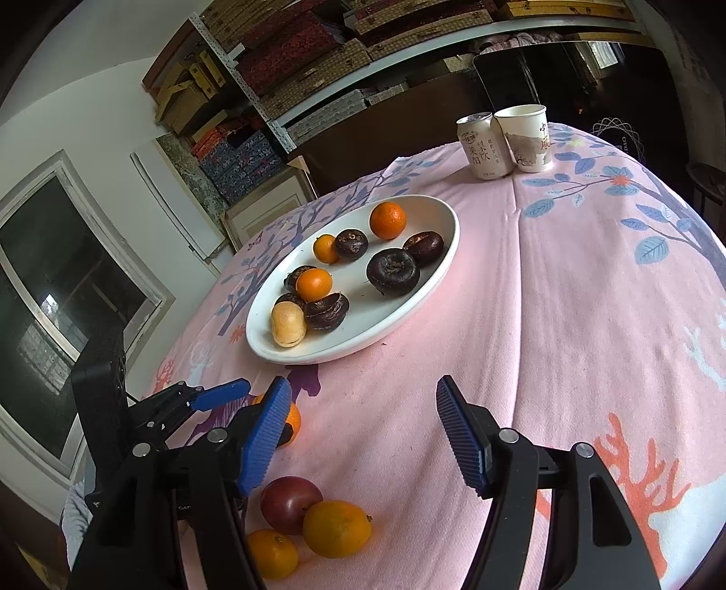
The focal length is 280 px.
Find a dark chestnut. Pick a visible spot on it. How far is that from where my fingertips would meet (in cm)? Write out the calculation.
Where the fingertips would meet: at (367, 386), depth ≈ 12.9 cm
Dark chestnut: at (391, 271), depth ≈ 23.7 cm
Ahead = object depth - fingertip depth = 23.7 - 12.9 = 10.8 cm
Right of the fingertips ≈ 2.2 cm
Down from the fingertips ≈ -6.9 cm
Distance = sqrt(ahead^2 + right^2 + down^2) = sqrt(10.8^2 + 2.2^2 + (-6.9)^2) = 13.0 cm
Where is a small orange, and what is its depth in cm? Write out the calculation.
Position in the image: (386, 220)
Edges: (374, 207), (400, 233)
Apparent span = sqrt((400 - 374)^2 + (233 - 207)^2) = 37 px
True span ≈ 4.3 cm
Depth = focal length * true span / apparent span = 280 * 4.3 / 37 = 32.5 cm
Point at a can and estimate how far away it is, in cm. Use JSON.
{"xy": [480, 134], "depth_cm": 28.6}
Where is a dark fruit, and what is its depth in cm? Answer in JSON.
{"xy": [286, 500], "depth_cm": 13.3}
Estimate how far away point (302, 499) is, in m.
0.14
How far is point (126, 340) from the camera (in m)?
1.02
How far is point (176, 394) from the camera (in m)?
0.21
